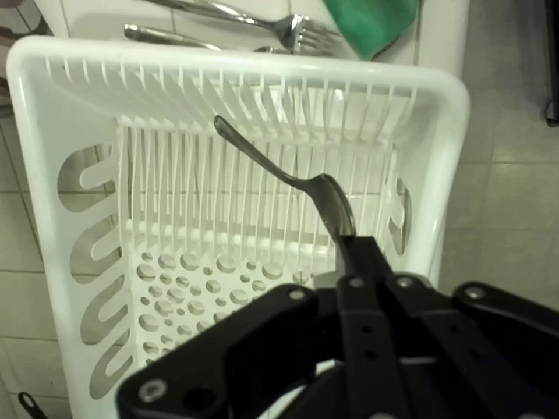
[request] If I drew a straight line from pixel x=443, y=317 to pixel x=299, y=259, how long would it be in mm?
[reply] 367mm
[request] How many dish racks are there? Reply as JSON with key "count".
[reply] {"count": 1}
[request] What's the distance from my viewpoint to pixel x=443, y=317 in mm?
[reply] 102mm
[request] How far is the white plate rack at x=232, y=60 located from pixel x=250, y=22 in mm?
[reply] 113mm
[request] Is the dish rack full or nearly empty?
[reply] Nearly empty
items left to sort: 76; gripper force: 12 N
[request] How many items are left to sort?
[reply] 76 items
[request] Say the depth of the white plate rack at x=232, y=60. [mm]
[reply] 300mm
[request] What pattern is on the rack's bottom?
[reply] It has round holes of different sizes, next to a section of parallel slats.
